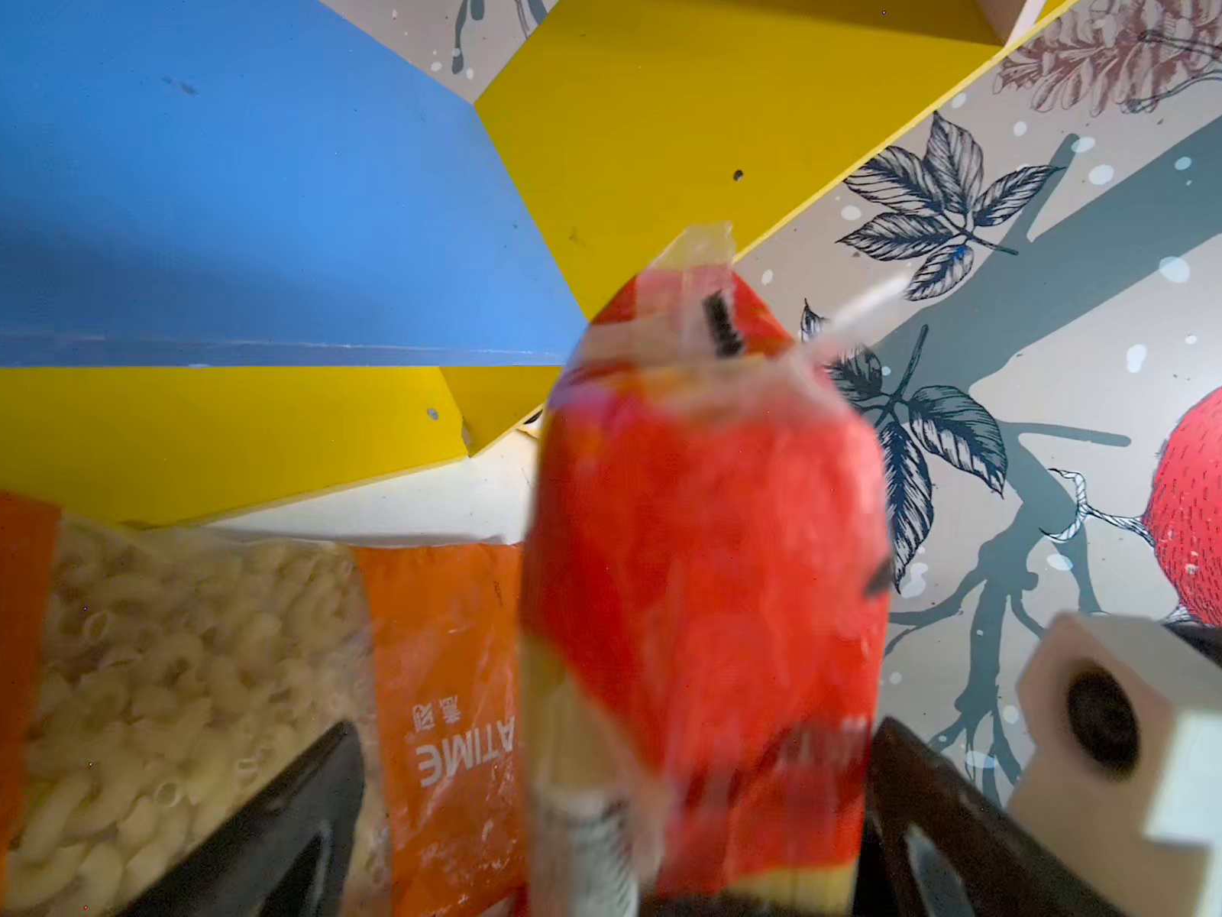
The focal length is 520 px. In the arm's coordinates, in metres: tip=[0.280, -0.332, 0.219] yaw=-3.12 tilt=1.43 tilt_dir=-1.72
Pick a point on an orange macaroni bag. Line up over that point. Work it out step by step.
Orange macaroni bag: pixel (160, 660)
Spot straight below the gripper: (396, 831)
Error right in the picture ≈ -0.049 m
Error up in the picture ≈ 0.057 m
Picture right, in the arm's axes = (cos(yaw), sin(yaw)) = (cos(-3.12), sin(-3.12)) = (-1.000, -0.022)
Picture up, in the arm's axes = (-sin(yaw), cos(yaw)) = (0.022, -1.000)
Move = error right × picture right + error up × picture up = -0.049 × (-1.000, -0.022) + 0.057 × (0.022, -1.000) = (0.050, -0.056) m
Goal = tip + move = (0.280, -0.332) + (0.050, -0.056) = (0.330, -0.388) m
Length of the move = √(0.050² + (-0.056)²) = 0.075 m
Lined up before the move (within 0.02 m)? 0.075 ≥ 0.02, so no
